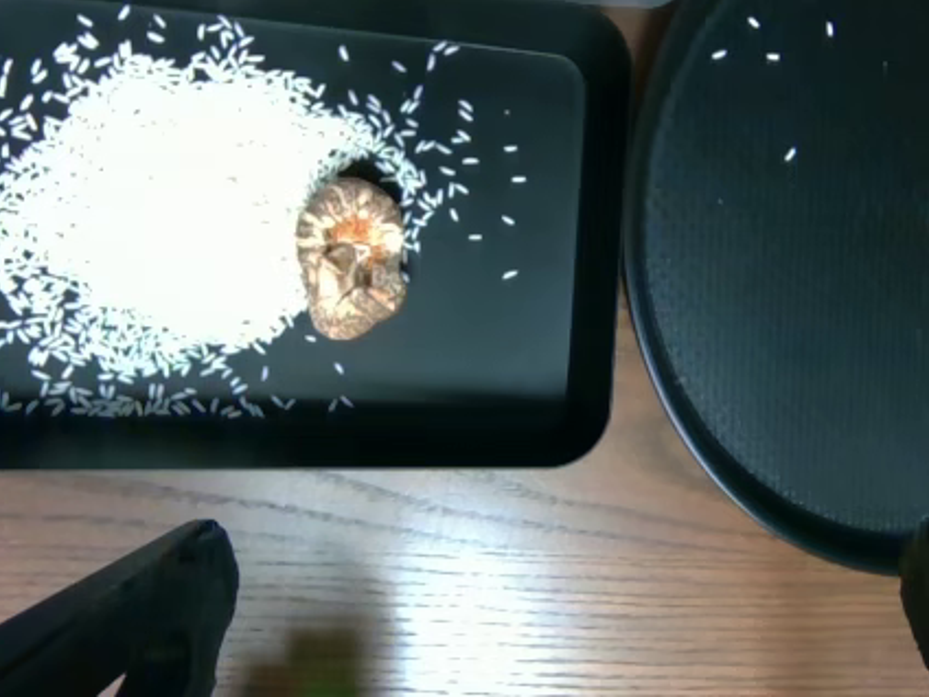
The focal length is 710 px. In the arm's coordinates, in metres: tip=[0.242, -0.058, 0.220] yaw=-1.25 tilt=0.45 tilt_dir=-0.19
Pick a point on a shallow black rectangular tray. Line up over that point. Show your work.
Shallow black rectangular tray: at (480, 375)
Going straight down, the gripper lands at: (451, 342)
Error right in the image ≈ 0.013 m
Error up in the image ≈ -0.015 m
Image right, in the arm's axes = (cos(yaw), sin(yaw)) = (cos(-1.25), sin(-1.25)) = (0.315, -0.949)
Image up, in the arm's axes = (-sin(yaw), cos(yaw)) = (0.949, 0.315)
Move = error right × image right + error up × image up = 0.013 × (0.315, -0.949) + (-0.015) × (0.949, 0.315) = (-0.010, -0.017) m
Target = tip + move = (0.242, -0.058) + (-0.010, -0.017) = (0.232, -0.075) m
Distance to move = √((-0.010)² + (-0.017)²) = 0.01972 m
Already lined up (within 0.02 m)? 0.01972 < 0.02, so yes
